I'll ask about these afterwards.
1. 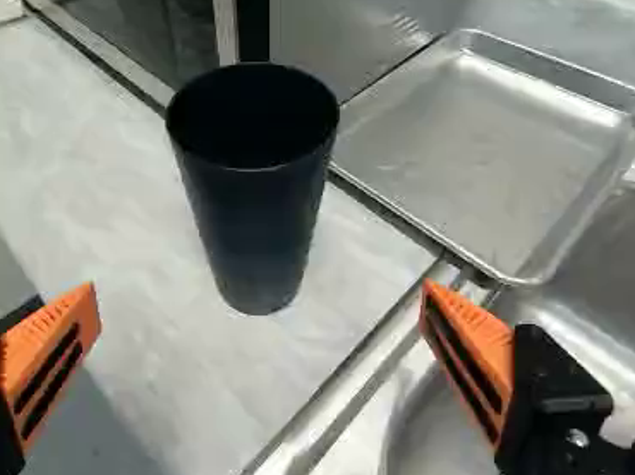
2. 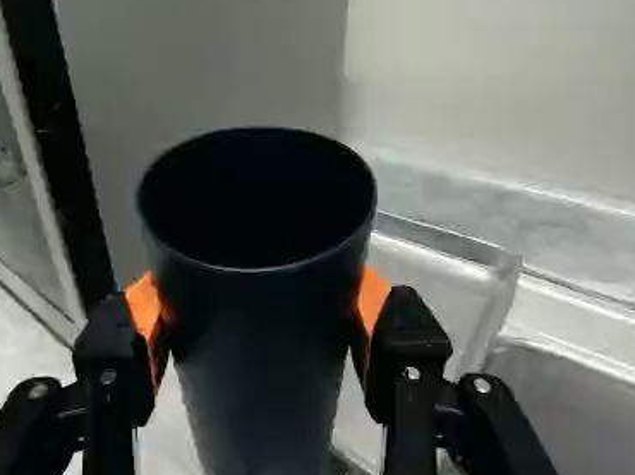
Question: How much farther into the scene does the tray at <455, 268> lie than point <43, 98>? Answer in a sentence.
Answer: The tray at <455, 268> is farther by 31.0 cm.

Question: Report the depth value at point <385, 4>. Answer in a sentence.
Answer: It's 49.7 cm away.

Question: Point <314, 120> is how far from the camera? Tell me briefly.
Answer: Approximately 48.2 cm.

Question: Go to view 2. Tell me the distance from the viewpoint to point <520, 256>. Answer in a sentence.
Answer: I'd estimate 52.8 cm.

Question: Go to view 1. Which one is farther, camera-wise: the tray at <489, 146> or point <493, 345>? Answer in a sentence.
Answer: I think the tray at <489, 146>.

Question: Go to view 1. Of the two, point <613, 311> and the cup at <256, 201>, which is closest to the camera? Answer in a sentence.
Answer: That's the cup at <256, 201>.

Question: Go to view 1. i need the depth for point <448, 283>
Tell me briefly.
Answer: Approximately 35.4 cm.

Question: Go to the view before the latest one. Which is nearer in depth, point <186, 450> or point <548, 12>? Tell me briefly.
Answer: Point <186, 450>, by the look of it.

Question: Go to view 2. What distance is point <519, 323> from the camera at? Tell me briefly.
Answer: Approximately 45.1 cm.

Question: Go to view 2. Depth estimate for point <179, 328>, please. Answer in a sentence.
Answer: I'd estimate 12.6 cm.

